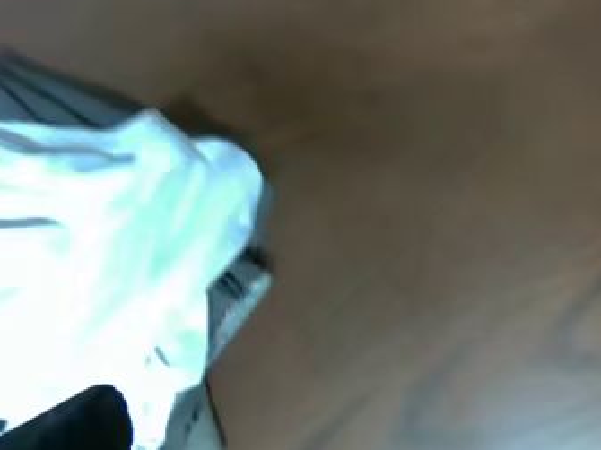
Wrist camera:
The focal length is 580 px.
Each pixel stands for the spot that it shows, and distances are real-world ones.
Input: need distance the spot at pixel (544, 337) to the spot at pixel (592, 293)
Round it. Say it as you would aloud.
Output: five centimetres
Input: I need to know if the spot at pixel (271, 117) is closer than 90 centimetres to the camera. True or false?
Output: true
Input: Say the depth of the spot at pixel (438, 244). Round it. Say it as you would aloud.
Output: forty centimetres
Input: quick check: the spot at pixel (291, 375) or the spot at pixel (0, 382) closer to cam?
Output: the spot at pixel (0, 382)
